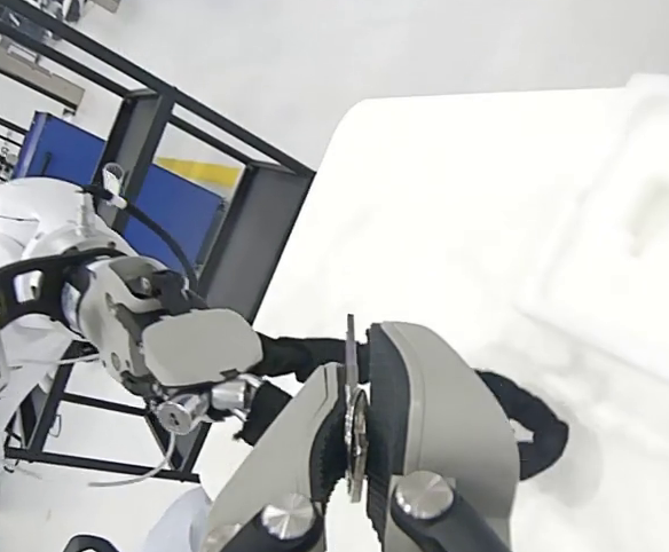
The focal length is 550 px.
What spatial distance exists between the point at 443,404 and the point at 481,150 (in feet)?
1.776

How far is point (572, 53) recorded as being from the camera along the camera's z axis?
4.530ft

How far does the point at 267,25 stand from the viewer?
2956mm

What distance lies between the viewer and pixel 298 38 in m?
2.627

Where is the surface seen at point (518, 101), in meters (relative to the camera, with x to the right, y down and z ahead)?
(0.189, -0.180, 0.580)

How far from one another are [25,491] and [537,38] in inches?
165.77

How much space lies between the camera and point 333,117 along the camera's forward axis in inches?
83.72

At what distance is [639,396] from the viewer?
0.375 meters

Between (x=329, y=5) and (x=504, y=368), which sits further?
(x=329, y=5)

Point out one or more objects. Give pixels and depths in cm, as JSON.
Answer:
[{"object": "key", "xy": [349, 404], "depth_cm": 11.4}]

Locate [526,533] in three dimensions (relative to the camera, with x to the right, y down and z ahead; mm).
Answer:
(151, 203, 399)

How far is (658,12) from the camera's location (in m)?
1.236

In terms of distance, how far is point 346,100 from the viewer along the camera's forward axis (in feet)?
6.917

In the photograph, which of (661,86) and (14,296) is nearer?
(14,296)

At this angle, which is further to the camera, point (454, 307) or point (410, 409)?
point (454, 307)

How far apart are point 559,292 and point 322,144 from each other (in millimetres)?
1778

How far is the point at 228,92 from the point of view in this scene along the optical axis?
10.028 feet

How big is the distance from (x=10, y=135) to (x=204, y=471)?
4590 millimetres
